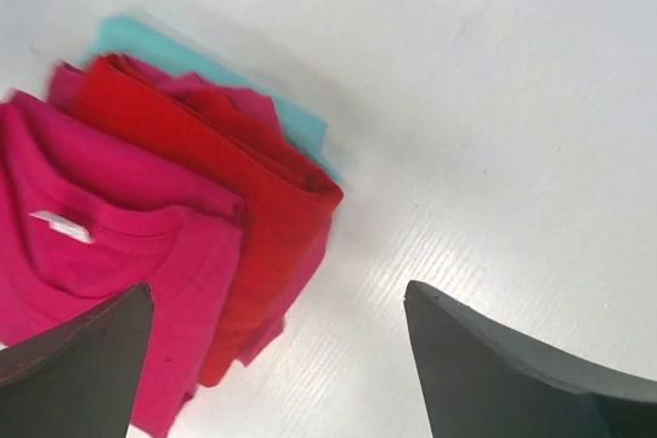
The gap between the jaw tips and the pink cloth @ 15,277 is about 25.2cm.
